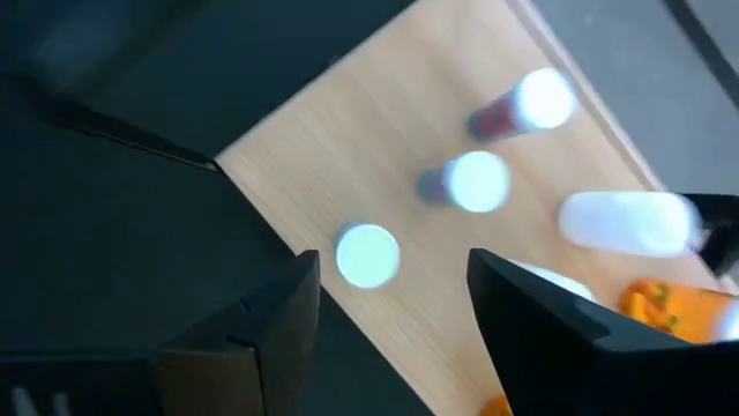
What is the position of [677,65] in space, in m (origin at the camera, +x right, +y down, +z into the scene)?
(1.024, -0.472, 1.231)

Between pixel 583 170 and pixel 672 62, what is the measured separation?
1.40 metres

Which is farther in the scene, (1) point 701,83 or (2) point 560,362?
(1) point 701,83

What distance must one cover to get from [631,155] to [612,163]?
1.4 cm

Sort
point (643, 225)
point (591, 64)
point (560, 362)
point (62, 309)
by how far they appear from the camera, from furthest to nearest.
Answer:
1. point (591, 64)
2. point (62, 309)
3. point (643, 225)
4. point (560, 362)

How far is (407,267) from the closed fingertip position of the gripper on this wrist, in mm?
114

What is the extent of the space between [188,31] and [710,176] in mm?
1625

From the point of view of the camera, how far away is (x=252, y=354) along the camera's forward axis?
57 millimetres

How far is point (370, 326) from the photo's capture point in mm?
219

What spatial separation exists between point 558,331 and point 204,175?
9.35 inches

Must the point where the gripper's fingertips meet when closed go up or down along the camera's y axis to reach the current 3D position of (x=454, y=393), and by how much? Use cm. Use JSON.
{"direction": "down", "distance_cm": 9.4}

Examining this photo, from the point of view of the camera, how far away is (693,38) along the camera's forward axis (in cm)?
123.6

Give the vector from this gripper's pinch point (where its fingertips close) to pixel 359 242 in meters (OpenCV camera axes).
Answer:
(-0.014, -0.004, 0.046)

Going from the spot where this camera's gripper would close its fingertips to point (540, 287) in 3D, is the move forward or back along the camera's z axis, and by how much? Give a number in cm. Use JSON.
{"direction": "back", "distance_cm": 3.0}

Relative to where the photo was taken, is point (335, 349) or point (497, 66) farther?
point (335, 349)

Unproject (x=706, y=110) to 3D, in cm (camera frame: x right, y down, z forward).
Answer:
(113.4, -32.6, 124.7)

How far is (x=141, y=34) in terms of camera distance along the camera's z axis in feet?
0.80

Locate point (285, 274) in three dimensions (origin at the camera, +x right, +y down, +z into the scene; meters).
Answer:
(-0.019, 0.016, 0.088)

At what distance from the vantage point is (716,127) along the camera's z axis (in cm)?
125.3

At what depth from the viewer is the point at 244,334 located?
0.06 m

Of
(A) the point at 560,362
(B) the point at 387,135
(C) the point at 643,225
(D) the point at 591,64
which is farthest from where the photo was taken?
(D) the point at 591,64

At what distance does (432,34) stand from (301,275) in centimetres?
18.6

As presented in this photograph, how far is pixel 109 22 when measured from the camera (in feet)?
0.79

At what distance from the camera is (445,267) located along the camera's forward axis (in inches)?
8.81

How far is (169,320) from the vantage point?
0.25m

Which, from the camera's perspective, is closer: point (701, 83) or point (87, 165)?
point (87, 165)

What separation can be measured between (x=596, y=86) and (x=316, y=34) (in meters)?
1.24
